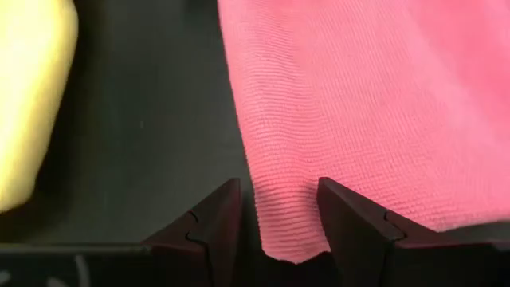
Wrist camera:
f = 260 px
<question>Which side of the fingers is the yellow towel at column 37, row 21 on, and how far over? Tell me briefly.</question>
<answer>That's 13.2 centimetres left.</answer>
<question>Before grasping the pink cloth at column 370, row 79, what lateral and vertical alignment move is needed? Tell me briefly.</question>
<answer>Move 4.9 centimetres right and 4.2 centimetres up.</answer>
<question>How far in front of the tool tip does the pink cloth sit along the tool axis, ignoring sideways offset? Tell me briefly.</question>
<answer>Looks like 4.2 centimetres.</answer>
<question>What forward advance puts the fingertips level with the yellow towel? Tell me briefly.</question>
<answer>About 6.0 centimetres, forward only.</answer>
<question>up or down in the cam view to aim at the yellow towel
Tell me briefly.</question>
<answer>Head up to aim at the yellow towel.</answer>
